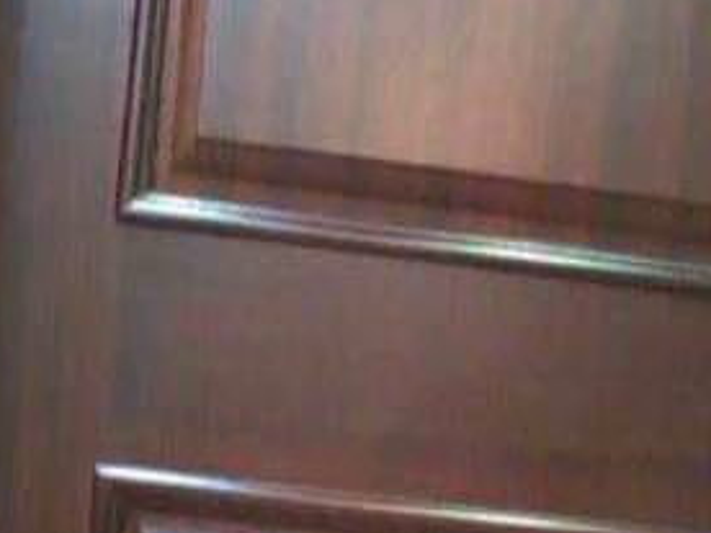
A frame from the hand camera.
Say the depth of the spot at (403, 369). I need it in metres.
Approximately 0.551 meters
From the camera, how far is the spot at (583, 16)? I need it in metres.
Approximately 0.592 meters
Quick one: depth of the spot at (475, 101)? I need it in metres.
Approximately 0.579 meters
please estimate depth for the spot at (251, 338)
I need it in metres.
Approximately 0.549 meters
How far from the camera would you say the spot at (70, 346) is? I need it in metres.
Approximately 0.542 meters
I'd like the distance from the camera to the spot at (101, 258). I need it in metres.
Approximately 0.550 meters
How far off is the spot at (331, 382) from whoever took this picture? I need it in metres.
Approximately 0.548 meters
